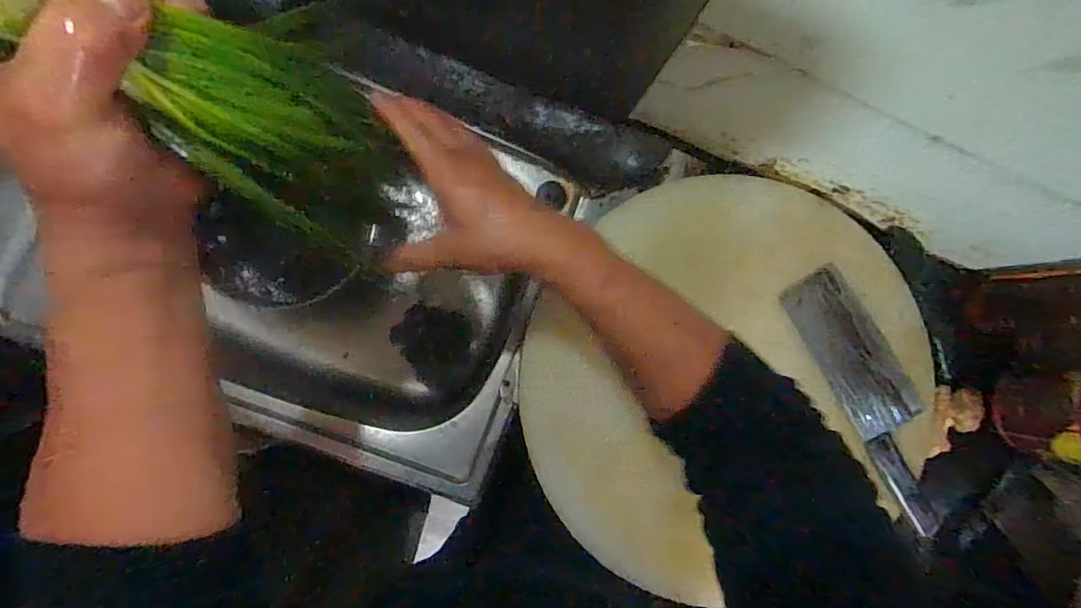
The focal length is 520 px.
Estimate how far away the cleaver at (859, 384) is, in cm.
57.2
